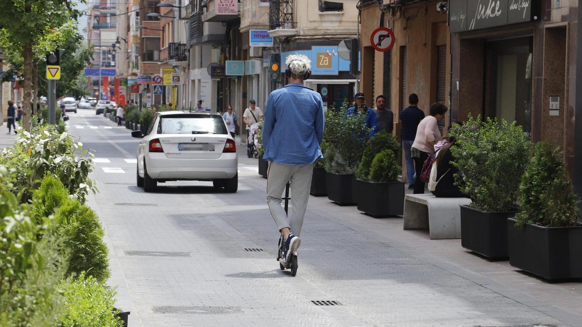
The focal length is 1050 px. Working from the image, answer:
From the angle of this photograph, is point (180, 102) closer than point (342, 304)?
No

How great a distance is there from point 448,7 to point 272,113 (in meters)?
10.1

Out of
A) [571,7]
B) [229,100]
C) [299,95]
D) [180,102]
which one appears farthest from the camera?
[180,102]

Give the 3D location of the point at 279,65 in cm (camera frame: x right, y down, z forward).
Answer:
(-38, -330, 3516)

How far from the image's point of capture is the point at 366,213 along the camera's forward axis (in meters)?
15.0

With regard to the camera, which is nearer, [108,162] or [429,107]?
[429,107]

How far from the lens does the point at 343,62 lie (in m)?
39.6

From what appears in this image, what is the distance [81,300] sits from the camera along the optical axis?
5.11 metres

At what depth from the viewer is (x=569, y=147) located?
13469mm

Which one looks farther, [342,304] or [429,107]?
[429,107]

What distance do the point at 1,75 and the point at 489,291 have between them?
45311 mm

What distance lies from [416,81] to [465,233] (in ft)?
36.2

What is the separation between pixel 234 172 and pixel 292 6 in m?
22.1

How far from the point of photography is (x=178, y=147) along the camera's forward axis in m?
19.0

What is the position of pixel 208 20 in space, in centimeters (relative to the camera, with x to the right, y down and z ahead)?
(-440, -765, 5612)

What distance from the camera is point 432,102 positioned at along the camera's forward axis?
67.2 ft

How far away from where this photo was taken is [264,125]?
939 centimetres

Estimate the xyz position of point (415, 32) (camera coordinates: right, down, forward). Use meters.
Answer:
(2.56, -2.70, 21.61)

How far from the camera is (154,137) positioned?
19.0 meters

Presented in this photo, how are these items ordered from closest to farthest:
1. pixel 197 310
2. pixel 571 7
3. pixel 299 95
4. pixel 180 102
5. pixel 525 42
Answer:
pixel 197 310 < pixel 299 95 < pixel 571 7 < pixel 525 42 < pixel 180 102

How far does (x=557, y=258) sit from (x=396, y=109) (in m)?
14.5

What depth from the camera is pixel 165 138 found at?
62.1ft

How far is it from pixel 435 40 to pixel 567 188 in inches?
473
